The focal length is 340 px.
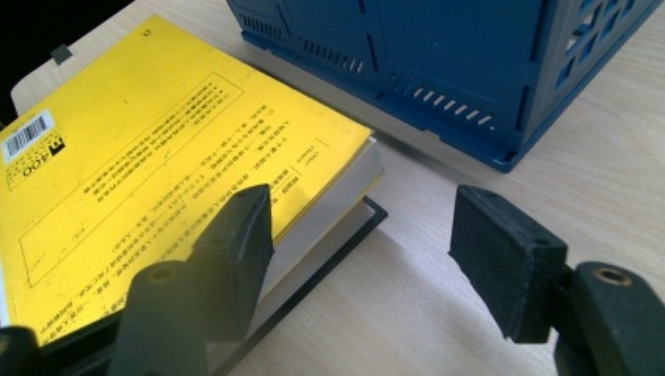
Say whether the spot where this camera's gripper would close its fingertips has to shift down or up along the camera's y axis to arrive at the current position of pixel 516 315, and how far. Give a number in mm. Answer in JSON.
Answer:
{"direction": "down", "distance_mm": 21}

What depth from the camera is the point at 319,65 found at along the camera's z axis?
0.777 ft

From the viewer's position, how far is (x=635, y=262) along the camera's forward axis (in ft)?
0.41

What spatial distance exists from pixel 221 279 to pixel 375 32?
145 mm

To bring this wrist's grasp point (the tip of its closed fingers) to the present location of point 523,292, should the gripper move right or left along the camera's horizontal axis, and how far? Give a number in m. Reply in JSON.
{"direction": "right", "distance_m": 0.031}

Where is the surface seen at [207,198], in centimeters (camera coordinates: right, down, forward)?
(-4.5, 0.4, 12.4)

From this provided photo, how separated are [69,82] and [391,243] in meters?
0.24

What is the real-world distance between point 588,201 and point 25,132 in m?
0.31

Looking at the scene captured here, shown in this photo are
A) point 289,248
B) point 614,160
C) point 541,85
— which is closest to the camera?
point 289,248

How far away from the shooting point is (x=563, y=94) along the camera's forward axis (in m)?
0.16

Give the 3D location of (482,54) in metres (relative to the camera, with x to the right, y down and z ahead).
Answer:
(0.058, -0.051, 0.131)

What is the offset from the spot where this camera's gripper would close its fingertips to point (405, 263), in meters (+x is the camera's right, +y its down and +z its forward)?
(0.024, 0.028, 0.039)

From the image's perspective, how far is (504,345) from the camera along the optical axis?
0.408 ft

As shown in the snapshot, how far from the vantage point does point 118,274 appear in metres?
0.12

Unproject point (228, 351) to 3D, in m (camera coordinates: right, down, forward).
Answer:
(-0.046, 0.072, 0.149)

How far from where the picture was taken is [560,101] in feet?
0.53

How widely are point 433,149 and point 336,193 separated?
79mm

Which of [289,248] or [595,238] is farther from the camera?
[595,238]

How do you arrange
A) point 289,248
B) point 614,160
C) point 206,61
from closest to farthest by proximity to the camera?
point 289,248 < point 614,160 < point 206,61

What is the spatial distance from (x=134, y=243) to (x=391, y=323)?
0.11 m

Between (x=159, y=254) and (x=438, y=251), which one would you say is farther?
(x=438, y=251)

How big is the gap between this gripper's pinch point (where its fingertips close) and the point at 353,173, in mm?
17

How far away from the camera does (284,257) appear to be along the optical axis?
4.02 inches

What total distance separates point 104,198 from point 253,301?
0.12 metres

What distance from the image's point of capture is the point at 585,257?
13.2 cm

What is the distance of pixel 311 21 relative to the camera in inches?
8.02
